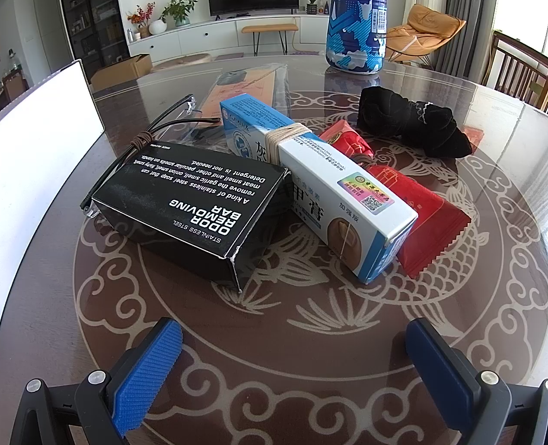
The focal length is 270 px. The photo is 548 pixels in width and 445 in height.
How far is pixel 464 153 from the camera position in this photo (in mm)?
180

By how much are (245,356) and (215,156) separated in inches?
4.17

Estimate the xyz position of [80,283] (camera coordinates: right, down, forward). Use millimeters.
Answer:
(-127, 36, 137)

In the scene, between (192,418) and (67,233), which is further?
(67,233)

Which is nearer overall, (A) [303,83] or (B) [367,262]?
(B) [367,262]

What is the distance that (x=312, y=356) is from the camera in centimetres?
10.6

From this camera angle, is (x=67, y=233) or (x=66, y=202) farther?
(x=66, y=202)

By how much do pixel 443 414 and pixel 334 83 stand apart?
35.2 cm

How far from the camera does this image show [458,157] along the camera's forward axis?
7.32 inches

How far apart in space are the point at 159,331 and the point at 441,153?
23.6 centimetres

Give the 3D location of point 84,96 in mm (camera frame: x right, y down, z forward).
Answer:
(-221, -150, 225)

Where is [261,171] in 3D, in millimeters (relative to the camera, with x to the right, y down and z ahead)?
(-6, -26, 133)

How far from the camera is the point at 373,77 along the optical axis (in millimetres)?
335

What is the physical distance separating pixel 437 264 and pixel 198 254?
0.421ft

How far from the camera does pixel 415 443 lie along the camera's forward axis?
7.2cm

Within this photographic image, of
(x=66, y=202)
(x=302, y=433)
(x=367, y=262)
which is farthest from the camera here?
(x=66, y=202)

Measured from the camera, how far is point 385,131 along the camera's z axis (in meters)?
0.202

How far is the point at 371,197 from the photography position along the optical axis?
0.349 ft

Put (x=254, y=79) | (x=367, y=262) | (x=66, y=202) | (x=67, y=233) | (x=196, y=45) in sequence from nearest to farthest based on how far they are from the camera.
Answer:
(x=367, y=262), (x=67, y=233), (x=66, y=202), (x=254, y=79), (x=196, y=45)

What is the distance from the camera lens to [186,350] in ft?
0.362

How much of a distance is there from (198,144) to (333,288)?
0.540 feet

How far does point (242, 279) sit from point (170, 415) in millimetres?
75

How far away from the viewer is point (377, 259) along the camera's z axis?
0.351 feet
